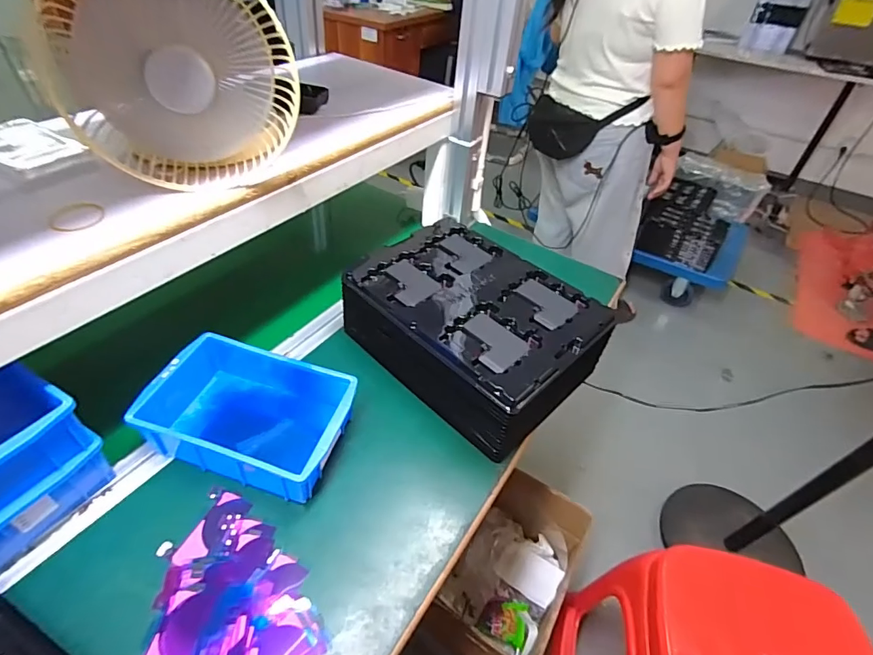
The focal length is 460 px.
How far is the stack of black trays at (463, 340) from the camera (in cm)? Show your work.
Edges: (377, 251), (559, 405)
True size: about 31.4 cm
Apparent size = sqrt((559 - 377)^2 + (405 - 251)^2) = 238 px
Depth = focal length * true size / apparent size = 460 * 31.4 / 238 = 60.7 cm
